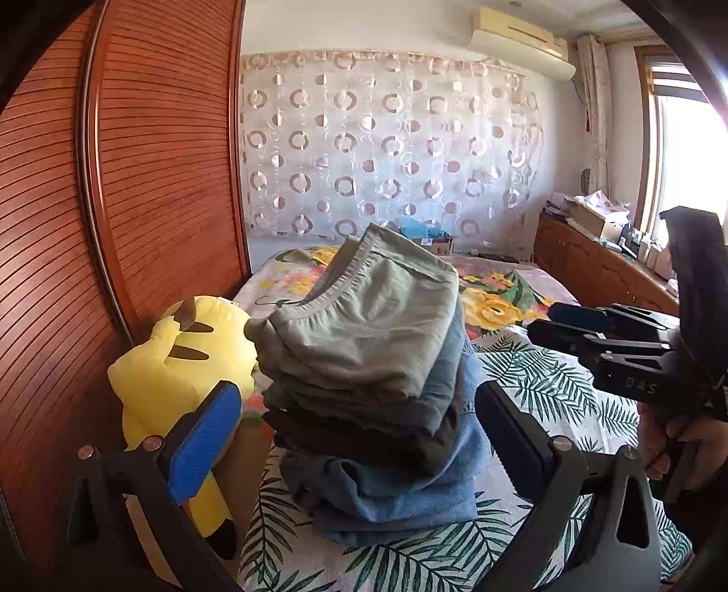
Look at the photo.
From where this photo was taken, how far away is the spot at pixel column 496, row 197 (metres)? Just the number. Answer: 1.75
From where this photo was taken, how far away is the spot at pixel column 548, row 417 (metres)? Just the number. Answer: 0.28
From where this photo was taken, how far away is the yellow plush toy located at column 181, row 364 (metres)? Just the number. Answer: 0.42
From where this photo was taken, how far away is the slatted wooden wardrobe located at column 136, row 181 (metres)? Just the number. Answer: 0.45
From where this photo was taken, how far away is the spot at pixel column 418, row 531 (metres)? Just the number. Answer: 0.16
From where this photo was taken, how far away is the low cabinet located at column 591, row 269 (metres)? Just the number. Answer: 1.29
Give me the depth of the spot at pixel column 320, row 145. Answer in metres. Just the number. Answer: 1.67
